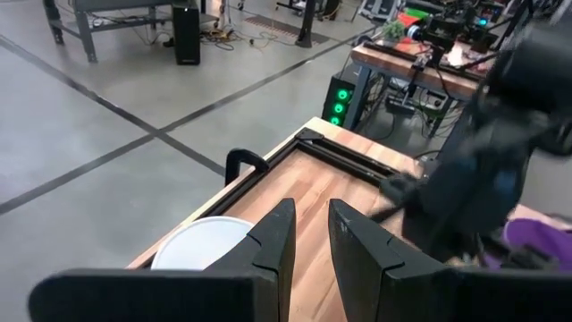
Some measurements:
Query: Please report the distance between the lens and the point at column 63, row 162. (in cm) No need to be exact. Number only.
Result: 179
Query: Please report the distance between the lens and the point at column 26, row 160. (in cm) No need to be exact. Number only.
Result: 175
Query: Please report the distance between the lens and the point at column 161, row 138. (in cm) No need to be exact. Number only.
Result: 213
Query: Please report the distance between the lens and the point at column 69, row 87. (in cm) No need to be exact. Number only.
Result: 250
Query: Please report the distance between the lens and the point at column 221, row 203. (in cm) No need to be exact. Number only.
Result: 55
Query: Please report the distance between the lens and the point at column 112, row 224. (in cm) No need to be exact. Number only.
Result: 150
